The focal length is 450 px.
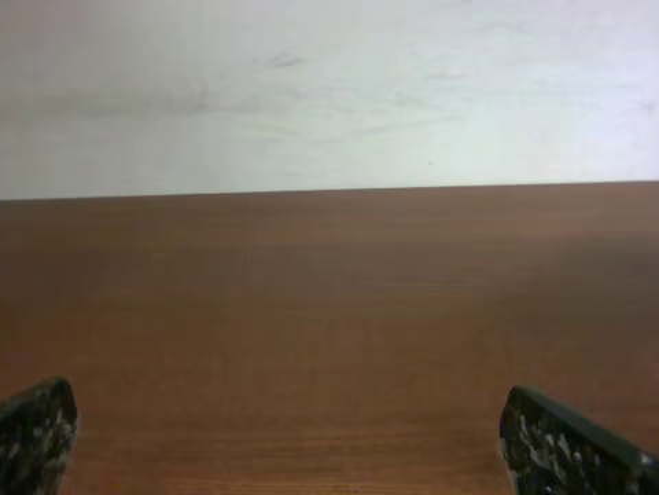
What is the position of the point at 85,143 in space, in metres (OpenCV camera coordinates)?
(-0.333, -0.141, 0.583)

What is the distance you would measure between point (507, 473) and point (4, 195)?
70.9 cm

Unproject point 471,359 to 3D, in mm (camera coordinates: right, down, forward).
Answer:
(107, 85, 345)

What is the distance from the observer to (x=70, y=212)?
1.903 ft

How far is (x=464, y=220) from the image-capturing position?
0.54 m

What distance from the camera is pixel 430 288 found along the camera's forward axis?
42.6 centimetres

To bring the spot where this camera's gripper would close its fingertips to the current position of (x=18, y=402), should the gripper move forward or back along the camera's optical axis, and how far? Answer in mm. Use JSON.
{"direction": "back", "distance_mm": 22}

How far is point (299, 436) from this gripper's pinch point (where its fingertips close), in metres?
0.21

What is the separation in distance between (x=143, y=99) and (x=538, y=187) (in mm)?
539

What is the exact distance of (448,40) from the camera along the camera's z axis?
1.765ft

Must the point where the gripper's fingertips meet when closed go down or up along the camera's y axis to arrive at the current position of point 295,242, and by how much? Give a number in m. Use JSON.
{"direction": "up", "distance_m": 0.039}

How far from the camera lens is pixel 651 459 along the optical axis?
0.07 metres

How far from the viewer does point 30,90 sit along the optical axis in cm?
54.5

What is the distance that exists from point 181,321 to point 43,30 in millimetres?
413

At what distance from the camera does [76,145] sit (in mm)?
583

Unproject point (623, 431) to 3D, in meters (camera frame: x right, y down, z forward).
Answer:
(0.184, 0.115, 0.291)

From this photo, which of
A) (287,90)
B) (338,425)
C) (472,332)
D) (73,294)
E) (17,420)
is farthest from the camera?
(287,90)

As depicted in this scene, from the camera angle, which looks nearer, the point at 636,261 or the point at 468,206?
the point at 636,261

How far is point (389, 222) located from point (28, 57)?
492mm

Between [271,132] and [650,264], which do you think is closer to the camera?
[650,264]

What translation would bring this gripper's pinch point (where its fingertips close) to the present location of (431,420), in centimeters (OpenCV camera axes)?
(7.4, 7.9, 20.2)

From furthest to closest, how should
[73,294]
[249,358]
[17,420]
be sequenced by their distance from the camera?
[73,294] > [249,358] > [17,420]

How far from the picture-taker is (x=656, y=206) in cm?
56.8

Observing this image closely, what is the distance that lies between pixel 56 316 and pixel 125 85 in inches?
12.32

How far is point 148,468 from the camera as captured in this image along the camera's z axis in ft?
0.87

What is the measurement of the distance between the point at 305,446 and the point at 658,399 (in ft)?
0.79

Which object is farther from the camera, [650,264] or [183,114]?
[183,114]
